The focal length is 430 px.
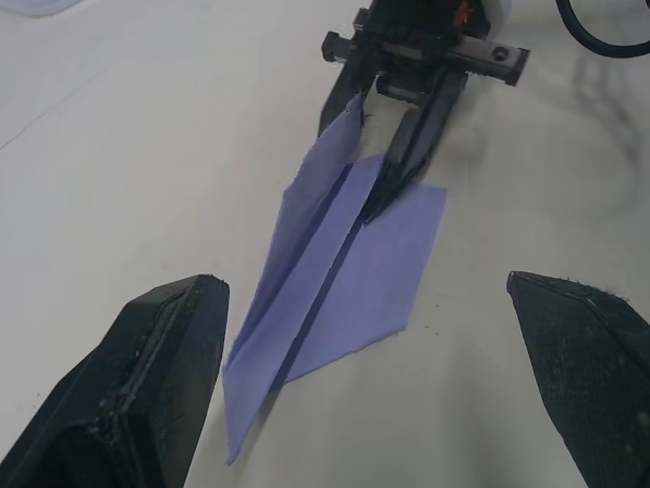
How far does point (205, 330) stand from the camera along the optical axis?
0.083m

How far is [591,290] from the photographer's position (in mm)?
76

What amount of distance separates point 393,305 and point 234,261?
7.3 centimetres

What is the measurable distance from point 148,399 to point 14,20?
496mm

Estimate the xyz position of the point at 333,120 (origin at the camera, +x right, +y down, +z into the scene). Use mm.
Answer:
(4, -57, 199)

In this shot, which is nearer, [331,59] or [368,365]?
[368,365]

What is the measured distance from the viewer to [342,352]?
6.28 inches

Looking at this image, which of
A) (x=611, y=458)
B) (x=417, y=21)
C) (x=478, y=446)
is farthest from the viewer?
(x=417, y=21)

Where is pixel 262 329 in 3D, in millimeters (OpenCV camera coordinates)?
(-24, 33, 166)

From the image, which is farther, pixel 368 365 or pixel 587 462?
pixel 368 365

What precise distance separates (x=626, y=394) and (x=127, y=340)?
7.5 cm

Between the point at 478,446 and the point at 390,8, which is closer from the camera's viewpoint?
the point at 478,446

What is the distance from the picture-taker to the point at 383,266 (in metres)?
0.180

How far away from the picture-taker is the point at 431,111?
0.190 m

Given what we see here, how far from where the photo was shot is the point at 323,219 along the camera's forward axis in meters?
0.198

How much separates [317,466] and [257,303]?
0.203 ft

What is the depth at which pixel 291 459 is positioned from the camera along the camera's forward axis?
5.54 inches

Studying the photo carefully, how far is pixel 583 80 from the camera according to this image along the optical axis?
9.48 inches

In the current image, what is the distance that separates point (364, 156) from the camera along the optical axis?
0.218m

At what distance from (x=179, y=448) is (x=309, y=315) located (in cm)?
10.3

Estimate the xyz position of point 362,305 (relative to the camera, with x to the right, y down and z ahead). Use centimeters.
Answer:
(1.5, 2.4, 17.0)

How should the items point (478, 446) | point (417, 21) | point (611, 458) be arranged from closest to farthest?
point (611, 458) → point (478, 446) → point (417, 21)
